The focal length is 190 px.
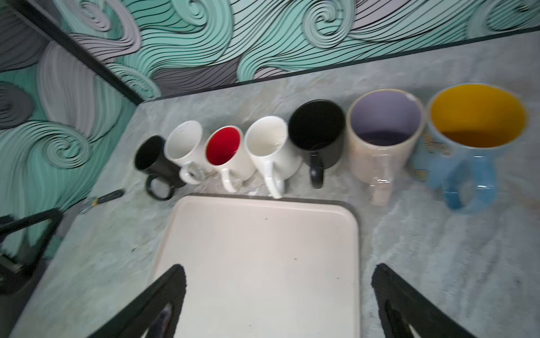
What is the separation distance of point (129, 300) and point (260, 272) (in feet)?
0.926

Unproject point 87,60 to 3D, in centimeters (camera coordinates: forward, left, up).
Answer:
(59.8, 60.1, 31.2)

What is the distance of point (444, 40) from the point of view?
1.338 feet

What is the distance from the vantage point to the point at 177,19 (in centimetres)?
47.4

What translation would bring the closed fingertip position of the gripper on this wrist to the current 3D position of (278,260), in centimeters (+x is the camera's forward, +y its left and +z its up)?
(21.8, -0.3, -9.5)

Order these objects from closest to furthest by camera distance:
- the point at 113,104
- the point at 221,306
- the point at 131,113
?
1. the point at 221,306
2. the point at 113,104
3. the point at 131,113

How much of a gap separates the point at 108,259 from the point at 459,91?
0.703m

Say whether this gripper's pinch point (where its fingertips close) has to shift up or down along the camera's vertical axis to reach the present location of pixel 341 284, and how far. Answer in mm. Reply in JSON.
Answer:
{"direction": "down", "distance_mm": 106}

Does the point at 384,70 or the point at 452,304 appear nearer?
the point at 452,304

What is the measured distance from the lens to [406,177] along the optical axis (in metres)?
0.306

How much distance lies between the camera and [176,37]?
1.687 feet

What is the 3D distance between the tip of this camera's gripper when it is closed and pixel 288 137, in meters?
0.212

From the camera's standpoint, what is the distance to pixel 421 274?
0.250m

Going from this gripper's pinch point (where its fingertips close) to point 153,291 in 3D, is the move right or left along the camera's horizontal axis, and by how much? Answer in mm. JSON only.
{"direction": "left", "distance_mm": 47}

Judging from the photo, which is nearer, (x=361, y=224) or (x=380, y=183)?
(x=380, y=183)

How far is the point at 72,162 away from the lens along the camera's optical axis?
22.84 inches

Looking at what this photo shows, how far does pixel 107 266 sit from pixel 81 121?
452mm

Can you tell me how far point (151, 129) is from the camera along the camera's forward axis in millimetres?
616

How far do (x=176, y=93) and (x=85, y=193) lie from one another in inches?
16.60

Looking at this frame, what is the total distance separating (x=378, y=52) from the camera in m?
0.451

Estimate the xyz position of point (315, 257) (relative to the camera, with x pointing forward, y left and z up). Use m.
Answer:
(0.296, -0.060, -0.133)

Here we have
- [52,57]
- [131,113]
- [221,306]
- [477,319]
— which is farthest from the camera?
[131,113]

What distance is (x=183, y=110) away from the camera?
23.68 inches

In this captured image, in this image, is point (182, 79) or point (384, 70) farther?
point (182, 79)

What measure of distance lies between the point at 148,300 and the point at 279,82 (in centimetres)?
50.7

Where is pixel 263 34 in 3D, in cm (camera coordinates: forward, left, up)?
(46.9, 3.5, 30.5)

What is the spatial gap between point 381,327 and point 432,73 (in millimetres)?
418
